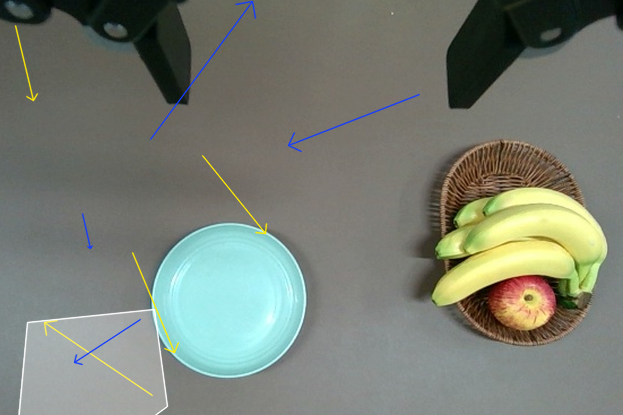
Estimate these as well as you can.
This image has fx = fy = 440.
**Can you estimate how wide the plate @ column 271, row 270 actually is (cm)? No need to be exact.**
20cm.

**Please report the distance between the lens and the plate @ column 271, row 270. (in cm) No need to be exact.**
59cm.

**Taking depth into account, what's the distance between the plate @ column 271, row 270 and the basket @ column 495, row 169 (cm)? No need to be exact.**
35cm.

